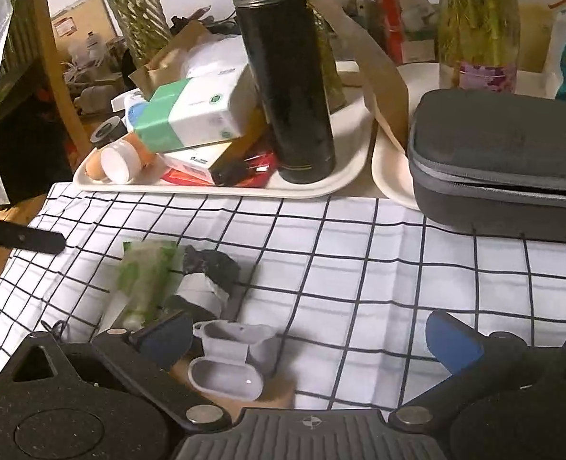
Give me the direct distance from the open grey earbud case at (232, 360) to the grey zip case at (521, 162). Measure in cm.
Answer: 24.8 centimeters.
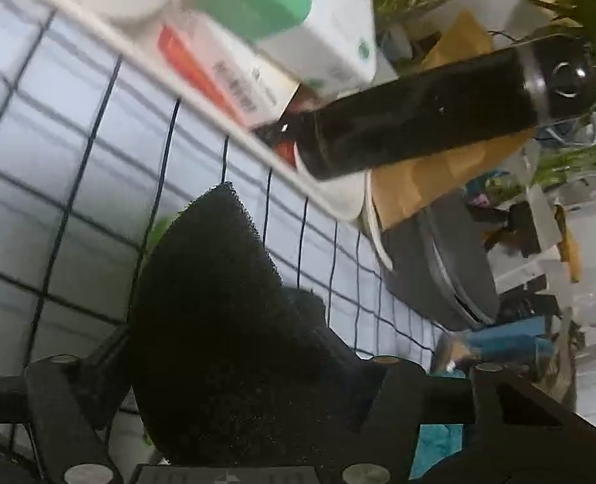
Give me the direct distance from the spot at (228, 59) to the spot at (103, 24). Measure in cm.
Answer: 8.4 centimeters.
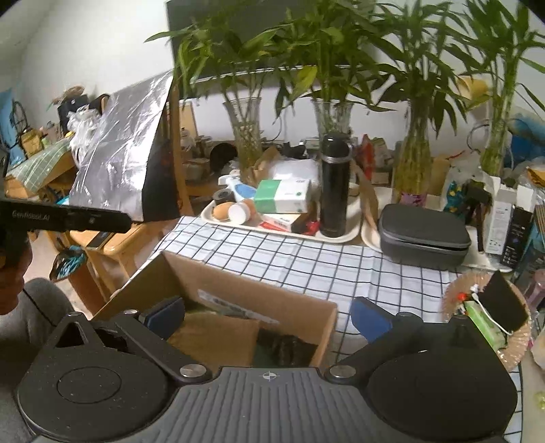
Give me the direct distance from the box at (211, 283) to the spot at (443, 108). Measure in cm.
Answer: 70.5 centimeters.
